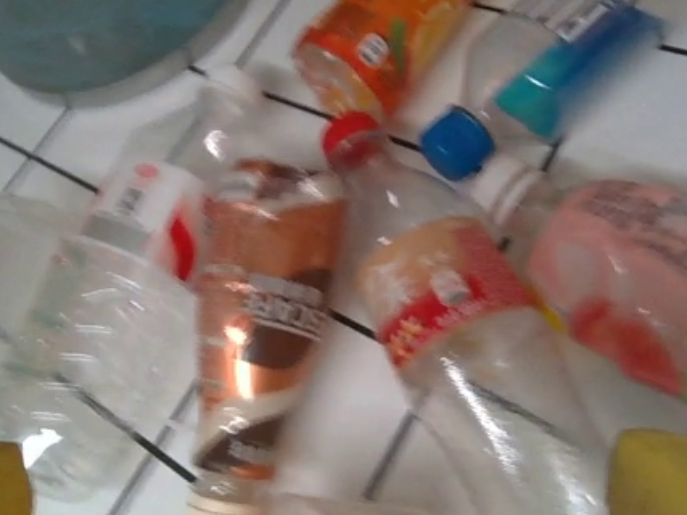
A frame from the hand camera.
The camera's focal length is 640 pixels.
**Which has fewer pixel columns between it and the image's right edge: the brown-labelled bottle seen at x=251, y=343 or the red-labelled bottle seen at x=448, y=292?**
the red-labelled bottle

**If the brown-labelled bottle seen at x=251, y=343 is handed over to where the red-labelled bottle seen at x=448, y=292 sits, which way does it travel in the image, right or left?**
right

